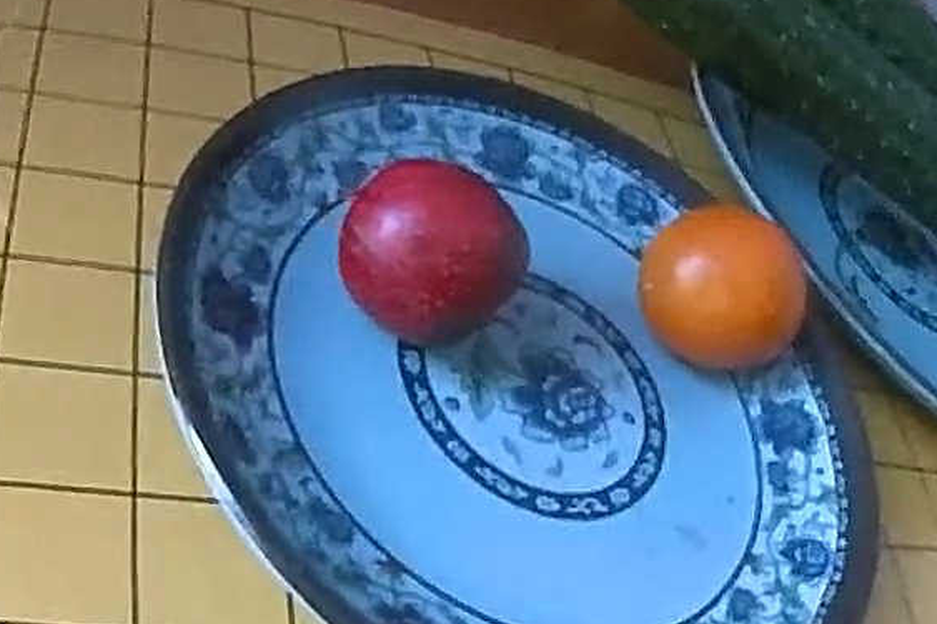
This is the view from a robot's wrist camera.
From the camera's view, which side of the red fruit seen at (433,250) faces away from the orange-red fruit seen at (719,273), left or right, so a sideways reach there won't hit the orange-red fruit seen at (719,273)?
Left
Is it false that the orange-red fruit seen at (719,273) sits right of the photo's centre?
No
